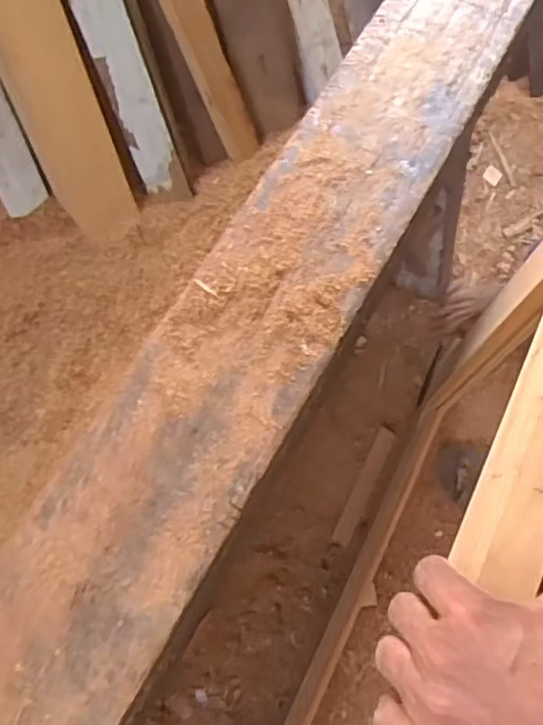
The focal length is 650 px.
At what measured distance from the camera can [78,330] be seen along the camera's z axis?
1.159m

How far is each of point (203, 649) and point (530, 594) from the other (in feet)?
2.921

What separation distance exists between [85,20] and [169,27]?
14.5 cm

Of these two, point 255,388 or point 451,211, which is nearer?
point 255,388

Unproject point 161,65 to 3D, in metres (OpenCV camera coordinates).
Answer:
(-0.177, -0.501, 1.061)

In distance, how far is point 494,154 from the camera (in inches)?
54.03

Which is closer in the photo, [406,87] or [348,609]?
[406,87]

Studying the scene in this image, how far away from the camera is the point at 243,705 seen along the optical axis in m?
1.162

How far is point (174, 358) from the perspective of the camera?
0.700 meters

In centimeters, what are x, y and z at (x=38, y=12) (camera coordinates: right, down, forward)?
(-32.3, -49.9, 91.1)

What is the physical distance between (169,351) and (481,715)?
45.4 centimetres

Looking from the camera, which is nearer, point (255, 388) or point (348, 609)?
point (255, 388)

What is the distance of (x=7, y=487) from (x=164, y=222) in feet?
1.647

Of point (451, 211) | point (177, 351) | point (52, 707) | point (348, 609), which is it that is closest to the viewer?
point (52, 707)

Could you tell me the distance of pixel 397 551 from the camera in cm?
119.3

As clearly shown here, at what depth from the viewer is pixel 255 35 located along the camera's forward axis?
1116 millimetres

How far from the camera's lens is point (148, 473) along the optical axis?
66.4 cm

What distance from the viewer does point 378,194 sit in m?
0.738

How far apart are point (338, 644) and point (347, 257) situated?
28.97 inches

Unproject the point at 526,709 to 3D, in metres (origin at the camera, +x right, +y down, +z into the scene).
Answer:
(0.133, 0.173, 0.343)

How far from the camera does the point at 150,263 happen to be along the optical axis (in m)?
1.193

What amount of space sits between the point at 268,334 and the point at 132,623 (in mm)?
289

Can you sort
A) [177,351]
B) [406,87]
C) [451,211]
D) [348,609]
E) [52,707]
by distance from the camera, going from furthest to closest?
[348,609]
[451,211]
[406,87]
[177,351]
[52,707]
